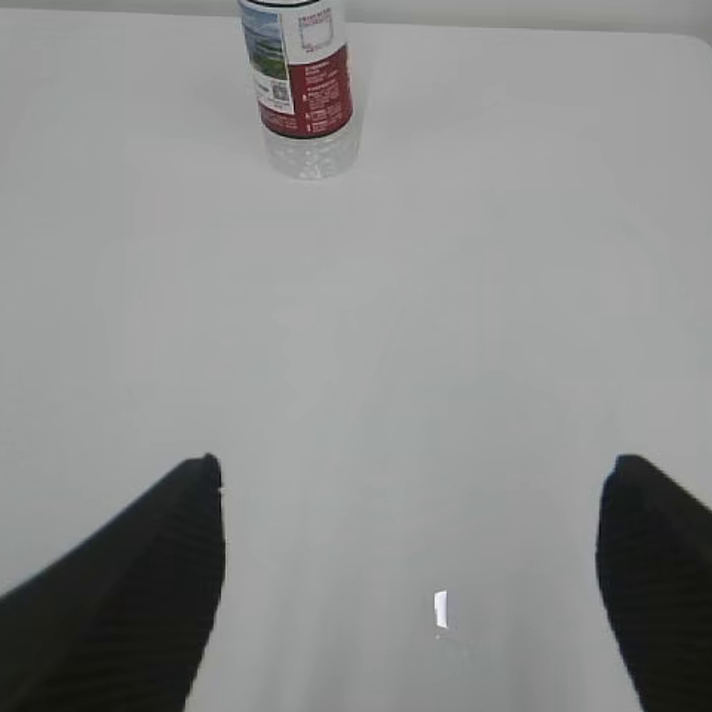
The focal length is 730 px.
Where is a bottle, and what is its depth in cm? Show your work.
Location: (297, 45)
Edge pixels: (257, 92), (348, 81)
Apparent span = √((348 - 257)² + (92 - 81)²) = 92 px
Physical span ≈ 5.6 cm
Distance from the camera = focal length · physical span / apparent span = 730 · 5.6 / 92 = 44.4 cm
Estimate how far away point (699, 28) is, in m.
0.61
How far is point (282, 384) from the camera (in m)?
0.39
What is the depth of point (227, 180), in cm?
49.3
